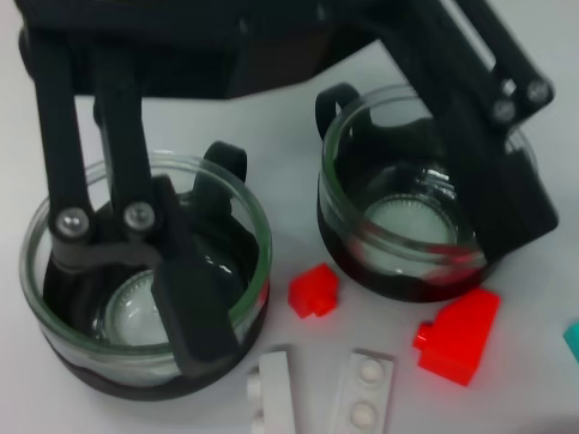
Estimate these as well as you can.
The point at (185, 421): how much farther than the point at (483, 219)? I need it in centimetres. Round it. Answer: 4 centimeters
The point at (535, 315): how much farther than the point at (290, 38)? I need it in centimetres. Round it. Answer: 11 centimeters
The point at (338, 251): how much farther than the point at (518, 107)? I need it in centimetres. Round it. Answer: 7 centimeters
camera to the red block at (462, 338) distance pls
I need it in centimetres. Round it. Answer: 24 centimeters
Give an estimate of the distance between the red block at (462, 338) and the point at (483, 219). I need it in centimetres. Round it. Answer: 6 centimeters
What's the as-the-crow-flies distance from the point at (290, 38) to the point at (338, 251)? I need it in centimetres. Round it. Answer: 11 centimeters
